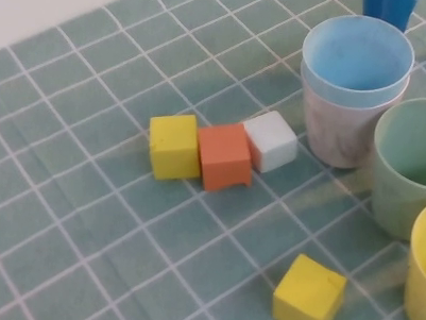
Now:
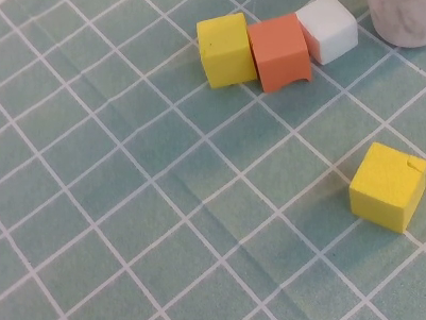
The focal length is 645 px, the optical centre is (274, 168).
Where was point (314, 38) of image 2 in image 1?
[258, 149]
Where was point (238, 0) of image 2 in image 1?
[191, 100]
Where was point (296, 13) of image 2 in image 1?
[244, 123]
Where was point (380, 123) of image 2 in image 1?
[308, 235]
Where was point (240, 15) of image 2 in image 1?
[192, 117]
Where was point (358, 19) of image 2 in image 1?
[298, 136]
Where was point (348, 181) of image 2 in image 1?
[273, 287]
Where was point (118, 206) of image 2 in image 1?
[47, 283]
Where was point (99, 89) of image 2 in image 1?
[45, 164]
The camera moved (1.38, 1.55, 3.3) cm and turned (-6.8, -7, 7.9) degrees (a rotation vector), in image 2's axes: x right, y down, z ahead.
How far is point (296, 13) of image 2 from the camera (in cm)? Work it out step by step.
Same point in image 1: (244, 123)
Lens distortion: small
With the camera's turn undone = (244, 123) rotated by (6.8, 7, -7.9) degrees = (312, 44)
Parallax in y = 44 - 13 = 31 px
Pixels from centre = 44 - 168 = -124 px
Depth = (focal length * move down - pixels from centre * move ahead) / parallax = (645 * 1.55 - (-124) * 3.3) / 31 = (999.75 - (-409.2)) / 31 = 1408.95 / 31 = 45.5 cm
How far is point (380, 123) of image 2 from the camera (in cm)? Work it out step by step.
Same point in image 1: (308, 235)
Lens distortion: small
With the camera's turn undone = (308, 235) rotated by (6.8, 7, -7.9) degrees = (391, 148)
Parallax in y = 148 - 123 = 25 px
Pixels from centre = 148 - 168 = -20 px
Depth = (focal length * move down - pixels from centre * move ahead) / parallax = (645 * 1.55 - (-20) * 3.3) / 25 = (999.75 - (-66)) / 25 = 1065.75 / 25 = 42.6 cm
